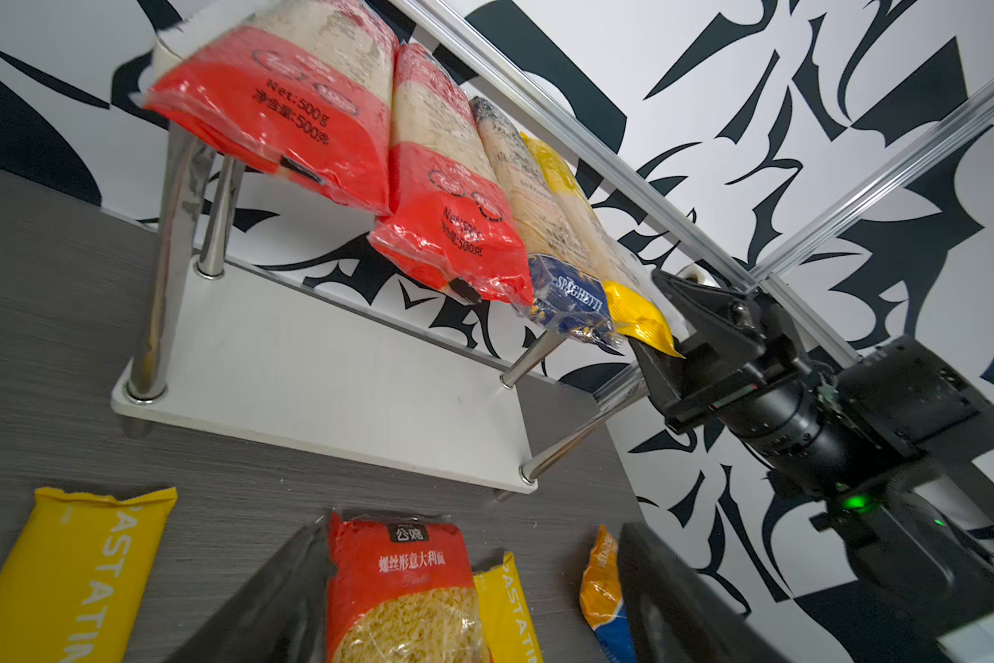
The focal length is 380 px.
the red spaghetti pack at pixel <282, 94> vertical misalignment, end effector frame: up by 3.8 in
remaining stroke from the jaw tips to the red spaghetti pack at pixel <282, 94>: 4.4 in
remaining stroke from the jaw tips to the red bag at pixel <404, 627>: 5.7 in
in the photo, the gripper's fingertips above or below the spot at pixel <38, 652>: above
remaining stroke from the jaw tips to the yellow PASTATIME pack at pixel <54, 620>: 3.3 in
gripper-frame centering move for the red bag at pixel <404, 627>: left by 2.3 in and down by 12.5 in
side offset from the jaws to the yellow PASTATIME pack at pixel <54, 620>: left by 10.9 in
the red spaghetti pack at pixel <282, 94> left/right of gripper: left
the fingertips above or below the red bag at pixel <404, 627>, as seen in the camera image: above
